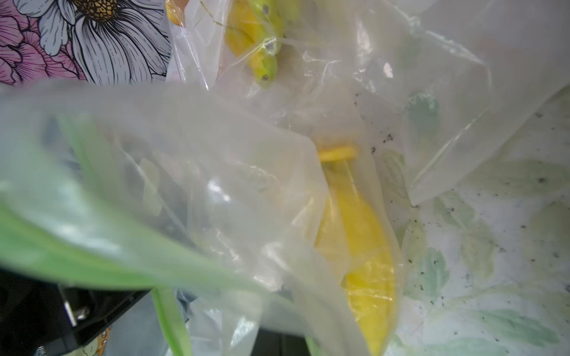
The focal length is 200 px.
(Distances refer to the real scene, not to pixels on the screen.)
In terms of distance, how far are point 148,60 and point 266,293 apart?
53.5 centimetres

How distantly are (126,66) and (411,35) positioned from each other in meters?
0.518

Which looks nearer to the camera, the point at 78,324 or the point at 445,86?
the point at 78,324

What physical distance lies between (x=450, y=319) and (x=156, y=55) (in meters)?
0.639

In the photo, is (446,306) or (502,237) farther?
(446,306)

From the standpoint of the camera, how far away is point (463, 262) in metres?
0.171

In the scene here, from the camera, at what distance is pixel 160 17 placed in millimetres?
427

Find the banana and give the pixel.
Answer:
(361, 247)

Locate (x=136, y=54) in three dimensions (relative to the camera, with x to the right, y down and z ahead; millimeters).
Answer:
(-306, -262, 426)

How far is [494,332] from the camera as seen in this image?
163 millimetres

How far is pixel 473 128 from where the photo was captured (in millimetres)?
164

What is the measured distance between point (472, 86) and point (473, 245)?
122 millimetres

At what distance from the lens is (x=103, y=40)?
1.253 feet

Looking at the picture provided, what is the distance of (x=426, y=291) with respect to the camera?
0.187m

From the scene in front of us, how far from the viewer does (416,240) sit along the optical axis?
18.9cm

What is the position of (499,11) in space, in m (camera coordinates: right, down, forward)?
(0.167, -0.125, 0.152)

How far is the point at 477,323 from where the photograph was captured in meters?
0.168
